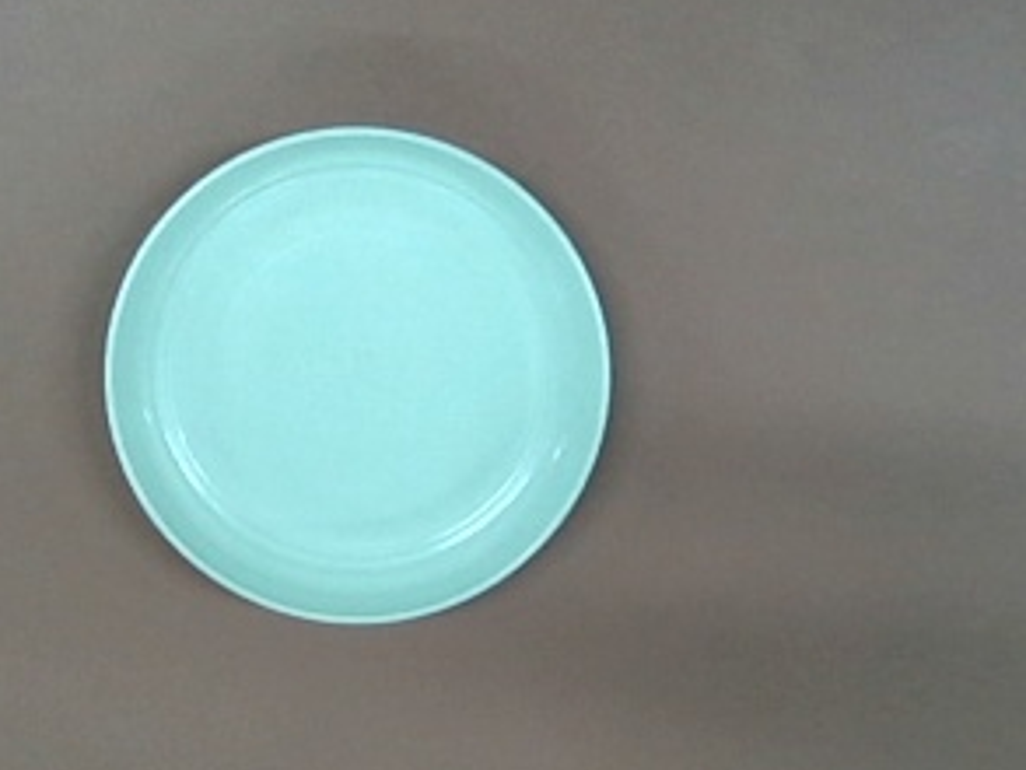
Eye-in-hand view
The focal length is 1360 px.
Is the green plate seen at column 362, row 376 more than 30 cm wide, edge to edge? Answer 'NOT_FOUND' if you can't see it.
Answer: no
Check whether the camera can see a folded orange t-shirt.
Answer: no
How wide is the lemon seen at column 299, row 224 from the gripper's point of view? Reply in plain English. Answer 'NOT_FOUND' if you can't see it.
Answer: NOT_FOUND
